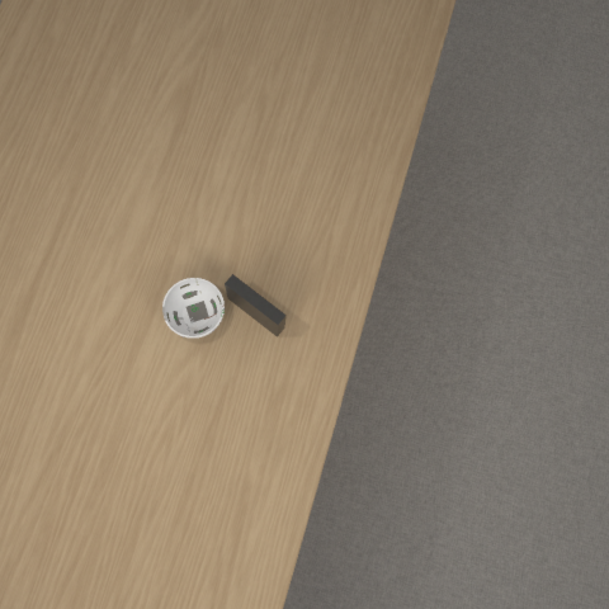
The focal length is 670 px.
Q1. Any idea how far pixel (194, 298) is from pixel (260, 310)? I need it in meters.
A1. 0.150

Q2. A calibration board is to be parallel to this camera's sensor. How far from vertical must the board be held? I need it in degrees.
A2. 75

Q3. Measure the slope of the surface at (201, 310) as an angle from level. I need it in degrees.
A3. 2

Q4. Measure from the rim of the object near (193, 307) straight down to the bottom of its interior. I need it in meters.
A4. 0.044

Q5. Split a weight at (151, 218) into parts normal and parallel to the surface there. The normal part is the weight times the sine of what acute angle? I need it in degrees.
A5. 90

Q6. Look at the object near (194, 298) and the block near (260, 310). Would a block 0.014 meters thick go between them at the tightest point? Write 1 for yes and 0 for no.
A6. 0

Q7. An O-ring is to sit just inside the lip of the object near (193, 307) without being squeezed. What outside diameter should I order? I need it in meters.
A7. 0.097

